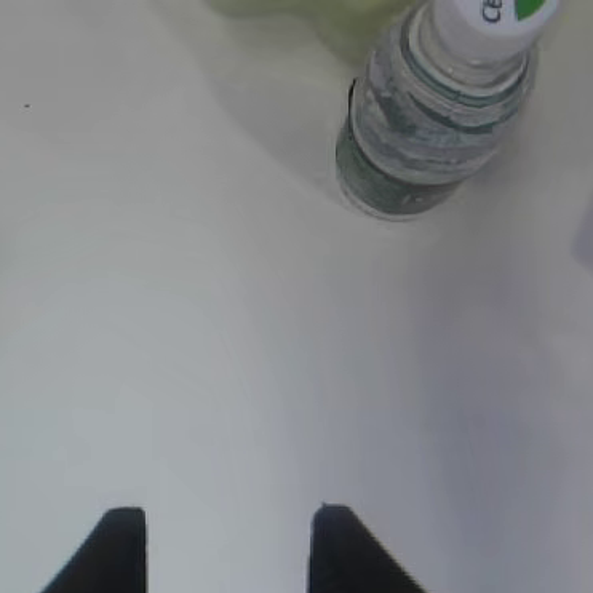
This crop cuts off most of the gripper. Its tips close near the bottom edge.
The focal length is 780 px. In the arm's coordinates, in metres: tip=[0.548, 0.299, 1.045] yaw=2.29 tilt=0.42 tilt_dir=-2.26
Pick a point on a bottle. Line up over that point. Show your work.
Bottle: pixel (440, 95)
Spot straight below the gripper: (256, 454)
Error right in the picture ≈ 0.059 m
Error up in the picture ≈ 0.125 m
Picture right, in the arm's axes = (cos(yaw), sin(yaw)) = (cos(2.29), sin(2.29)) = (-0.659, 0.752)
Picture up, in the arm's axes = (-sin(yaw), cos(yaw)) = (-0.752, -0.659)
Move = error right * picture right + error up * picture up = 0.059 * (-0.659, 0.752) + 0.125 * (-0.752, -0.659) = (-0.133, -0.038) m
Goal = tip + move = (0.548, 0.299) + (-0.133, -0.038) = (0.415, 0.261) m
Distance to move = sqrt((-0.133)^2 + (-0.038)^2) = 0.138 m
Lined up before the move (within 0.02 m)? 0.138 >= 0.02, so no
